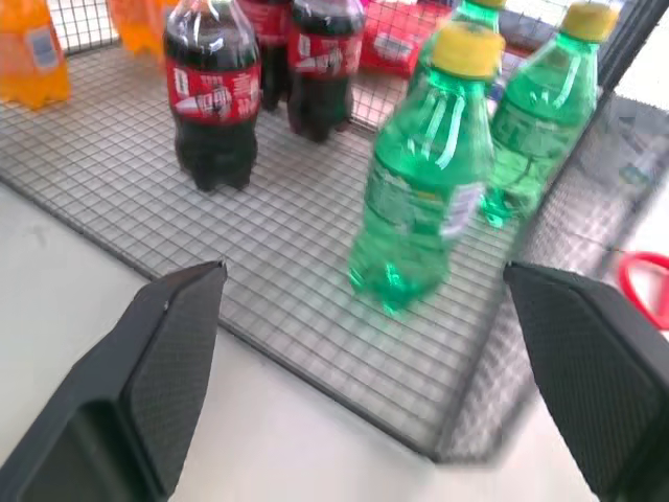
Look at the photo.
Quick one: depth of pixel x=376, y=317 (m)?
0.269 m

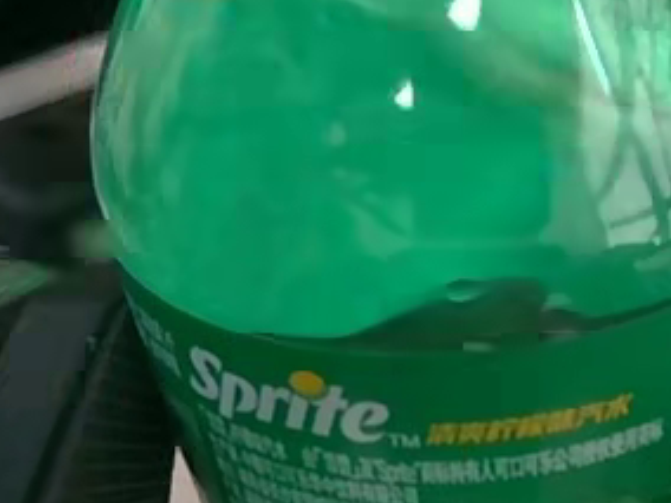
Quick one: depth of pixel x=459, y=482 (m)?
0.063 m

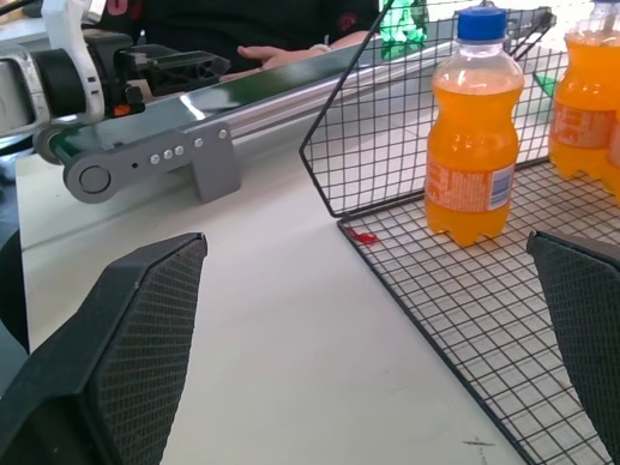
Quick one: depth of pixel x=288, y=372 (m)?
0.268 m

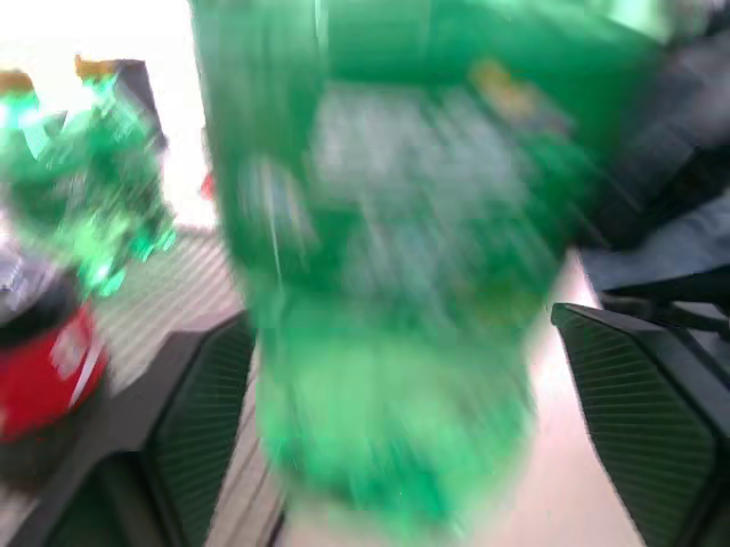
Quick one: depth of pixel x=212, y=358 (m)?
0.074 m

